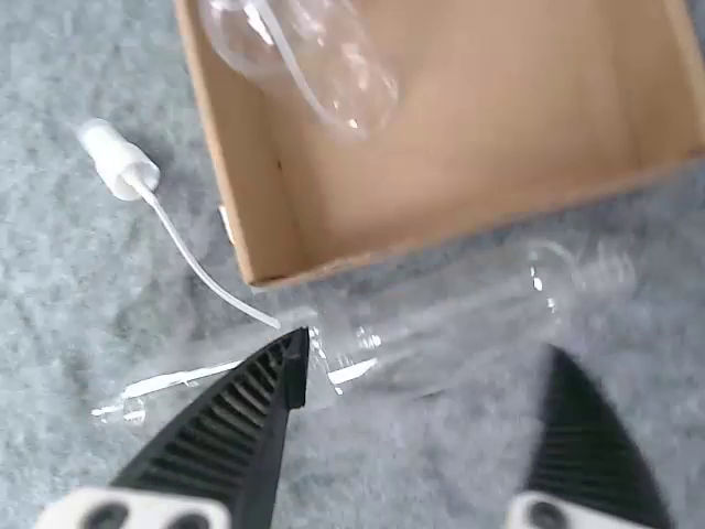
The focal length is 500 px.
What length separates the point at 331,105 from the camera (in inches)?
8.97

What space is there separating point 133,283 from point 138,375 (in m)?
0.05

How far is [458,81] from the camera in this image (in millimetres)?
209

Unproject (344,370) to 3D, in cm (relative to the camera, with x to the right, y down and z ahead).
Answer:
(-0.2, 5.0, 23.0)

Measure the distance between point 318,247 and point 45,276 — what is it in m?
0.18

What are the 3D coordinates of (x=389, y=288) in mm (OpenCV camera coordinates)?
(18, 12, 222)

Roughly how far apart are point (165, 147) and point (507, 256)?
177mm

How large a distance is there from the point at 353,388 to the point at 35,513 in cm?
22.5

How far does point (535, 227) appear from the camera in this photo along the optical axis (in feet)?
0.66

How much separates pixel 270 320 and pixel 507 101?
0.471 ft

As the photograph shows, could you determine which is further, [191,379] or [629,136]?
[191,379]

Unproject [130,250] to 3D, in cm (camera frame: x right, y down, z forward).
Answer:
(-11.9, -0.6, 27.3)

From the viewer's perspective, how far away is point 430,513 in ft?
0.72

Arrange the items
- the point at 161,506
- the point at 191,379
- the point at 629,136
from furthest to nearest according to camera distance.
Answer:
the point at 191,379 > the point at 629,136 > the point at 161,506

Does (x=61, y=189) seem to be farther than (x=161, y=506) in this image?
Yes

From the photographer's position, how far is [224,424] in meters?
0.09

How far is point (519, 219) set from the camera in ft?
0.67

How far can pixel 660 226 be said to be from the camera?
0.613 feet

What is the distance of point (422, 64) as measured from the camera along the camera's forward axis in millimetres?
213

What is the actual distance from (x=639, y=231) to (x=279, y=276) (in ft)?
0.45

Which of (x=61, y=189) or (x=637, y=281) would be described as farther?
(x=61, y=189)

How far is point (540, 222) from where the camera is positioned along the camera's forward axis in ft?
0.66

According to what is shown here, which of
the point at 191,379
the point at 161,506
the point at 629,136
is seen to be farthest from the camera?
the point at 191,379
